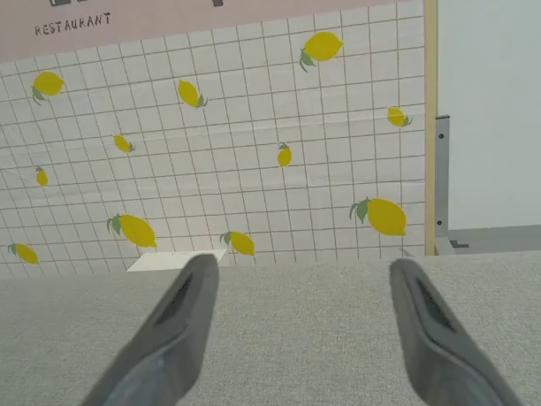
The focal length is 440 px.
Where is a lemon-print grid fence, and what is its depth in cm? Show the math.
Position in the image: (203, 183)
Opposite edges: (149, 39), (177, 249)
Apparent span = √((177 − 149)² + (249 − 39)²) = 212 px
True span ≈ 46.6 cm
Distance from the camera = focal length × true span / apparent span = 440 × 46.6 / 212 = 96.7 cm
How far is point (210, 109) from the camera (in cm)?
90.0
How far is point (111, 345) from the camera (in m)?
0.356
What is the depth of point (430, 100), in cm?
82.4
